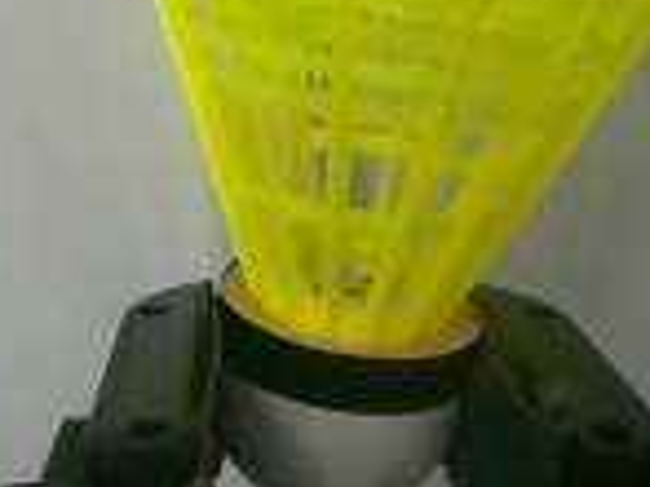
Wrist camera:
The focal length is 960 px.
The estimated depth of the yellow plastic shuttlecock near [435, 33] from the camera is 7 centimetres.
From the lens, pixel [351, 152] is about 7 centimetres away.
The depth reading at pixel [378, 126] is 7 centimetres.
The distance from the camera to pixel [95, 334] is 13 centimetres.
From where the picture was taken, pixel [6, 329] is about 13 centimetres away.
